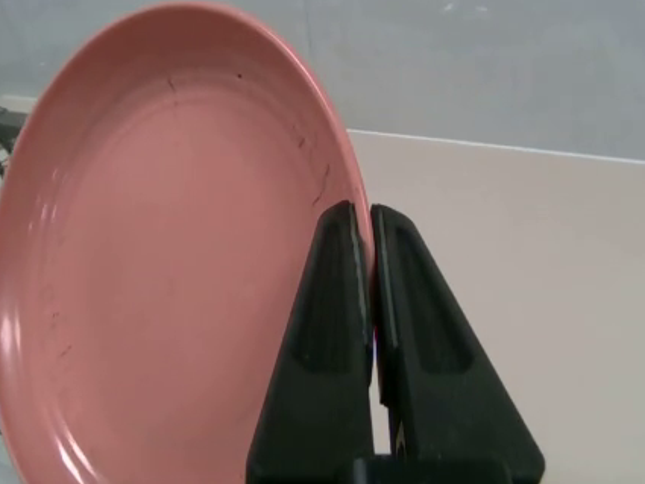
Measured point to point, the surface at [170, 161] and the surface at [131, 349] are 0.072 meters apart.
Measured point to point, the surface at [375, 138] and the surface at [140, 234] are 0.709 meters apart.
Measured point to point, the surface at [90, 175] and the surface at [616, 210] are 0.605 meters apart.
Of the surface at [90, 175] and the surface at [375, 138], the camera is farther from the surface at [375, 138].
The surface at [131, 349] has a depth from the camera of 0.185 meters.
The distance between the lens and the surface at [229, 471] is 0.154 meters.
